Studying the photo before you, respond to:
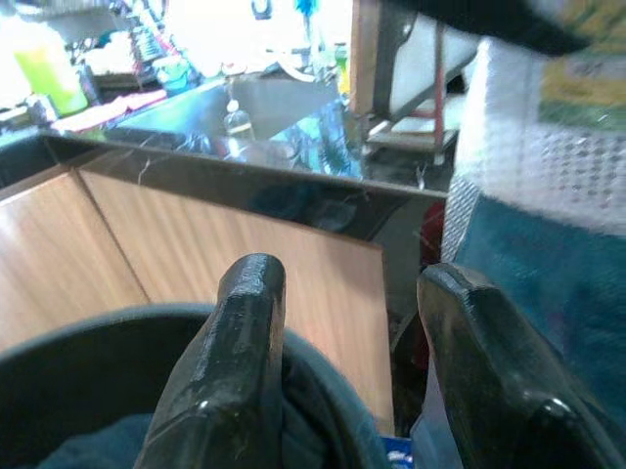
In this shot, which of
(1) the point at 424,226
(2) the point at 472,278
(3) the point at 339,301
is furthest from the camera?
(3) the point at 339,301

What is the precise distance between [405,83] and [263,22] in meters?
0.821

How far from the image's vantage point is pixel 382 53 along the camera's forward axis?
0.385 metres

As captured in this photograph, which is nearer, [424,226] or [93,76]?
[424,226]

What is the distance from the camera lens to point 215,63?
1260mm

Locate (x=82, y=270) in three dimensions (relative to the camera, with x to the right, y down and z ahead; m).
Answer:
(-0.667, 0.103, 1.130)

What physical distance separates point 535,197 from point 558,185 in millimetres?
17

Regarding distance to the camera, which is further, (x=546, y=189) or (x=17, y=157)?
(x=17, y=157)

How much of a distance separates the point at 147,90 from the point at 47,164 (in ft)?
1.278

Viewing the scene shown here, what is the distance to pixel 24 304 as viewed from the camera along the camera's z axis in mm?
1048

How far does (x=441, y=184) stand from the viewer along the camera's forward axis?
453 mm

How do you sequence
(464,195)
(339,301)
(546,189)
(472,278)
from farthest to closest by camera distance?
(339,301) → (464,195) → (546,189) → (472,278)

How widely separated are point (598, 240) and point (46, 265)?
121.3cm

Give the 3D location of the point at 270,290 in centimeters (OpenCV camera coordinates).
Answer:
(-0.9, 1.1, 7.9)

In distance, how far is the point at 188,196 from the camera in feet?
2.607

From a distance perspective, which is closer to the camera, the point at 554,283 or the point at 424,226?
the point at 554,283

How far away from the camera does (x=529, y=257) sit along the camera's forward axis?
0.298 meters

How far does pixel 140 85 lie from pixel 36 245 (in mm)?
582

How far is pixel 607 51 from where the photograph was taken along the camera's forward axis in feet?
0.614

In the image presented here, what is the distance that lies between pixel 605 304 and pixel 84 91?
141.5cm

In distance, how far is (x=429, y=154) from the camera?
0.504 meters

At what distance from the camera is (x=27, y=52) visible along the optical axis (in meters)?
1.047

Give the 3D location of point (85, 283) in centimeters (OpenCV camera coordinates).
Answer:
(-67.0, 14.5, 114.9)
